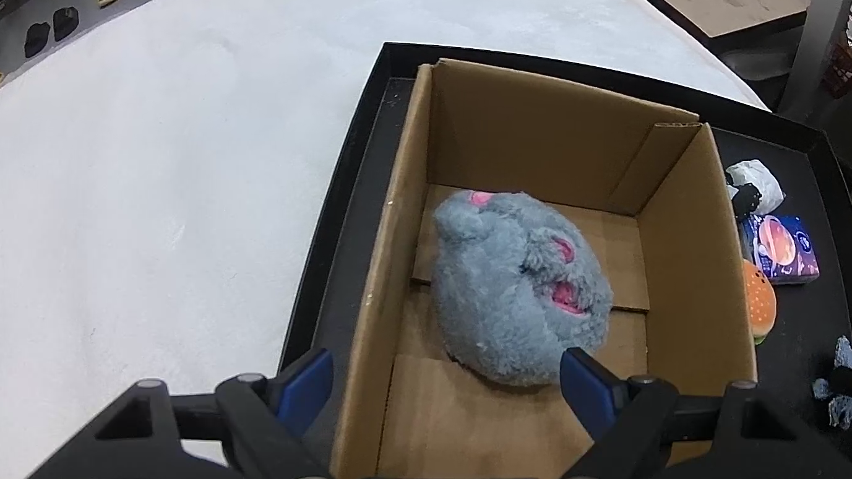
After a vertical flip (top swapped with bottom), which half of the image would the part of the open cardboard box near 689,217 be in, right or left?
right

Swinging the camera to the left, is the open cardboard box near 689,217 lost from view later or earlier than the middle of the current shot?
earlier

